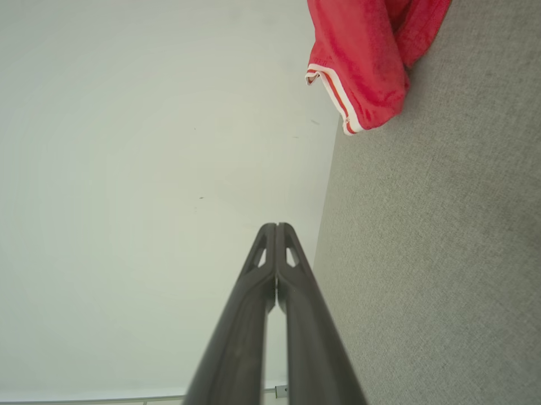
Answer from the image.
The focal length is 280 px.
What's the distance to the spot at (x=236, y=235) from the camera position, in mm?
655 mm.
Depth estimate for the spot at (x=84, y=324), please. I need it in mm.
764 mm.
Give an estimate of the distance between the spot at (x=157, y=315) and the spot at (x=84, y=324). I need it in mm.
200 mm.
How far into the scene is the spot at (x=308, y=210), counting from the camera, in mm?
635 mm.
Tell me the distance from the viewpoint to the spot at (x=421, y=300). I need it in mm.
179 mm.
